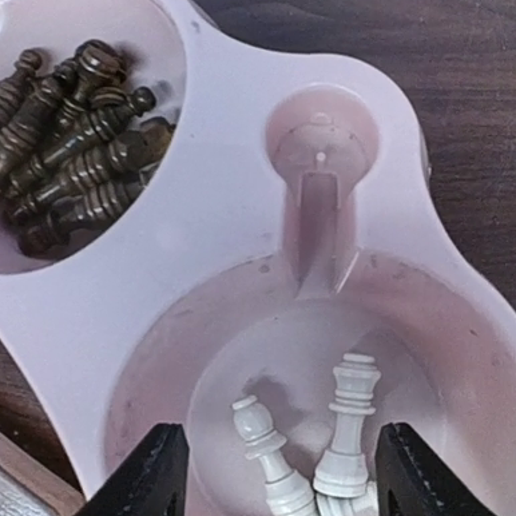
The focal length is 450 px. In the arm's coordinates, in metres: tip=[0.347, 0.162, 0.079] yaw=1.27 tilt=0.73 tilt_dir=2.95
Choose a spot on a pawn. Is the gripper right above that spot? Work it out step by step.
Pawn: at (340, 471)
Going straight down, the gripper lands at: (297, 413)
Gap right in the image ≈ 0.014 m
Gap up in the image ≈ -0.019 m
Image right, in the arm's axes = (cos(yaw), sin(yaw)) = (cos(1.27), sin(1.27)) = (0.296, 0.955)
Image up, in the arm's axes = (-sin(yaw), cos(yaw)) = (-0.955, 0.296)
Move = gap right × image right + gap up × image up = 0.014 × (0.296, 0.955) + (-0.019) × (-0.955, 0.296) = (0.022, 0.008) m
Target = tip + move = (0.347, 0.162) + (0.022, 0.008) = (0.369, 0.170) m
Distance to move = √(0.022² + 0.008²) = 0.023 m
Lined up (within 0.02 m)? 0.023 ≥ 0.02, so no
